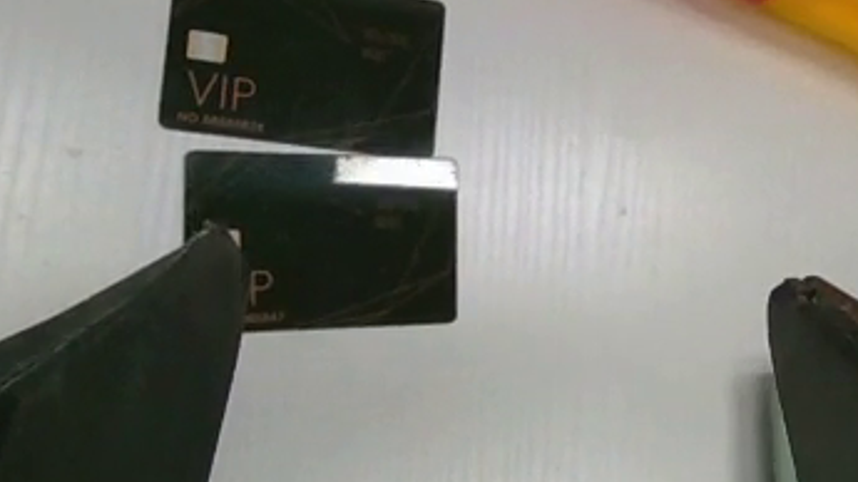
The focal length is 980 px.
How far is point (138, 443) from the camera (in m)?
0.11
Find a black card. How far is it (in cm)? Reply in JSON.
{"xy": [292, 58], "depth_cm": 30.0}
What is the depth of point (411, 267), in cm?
31.2
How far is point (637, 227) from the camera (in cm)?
35.3
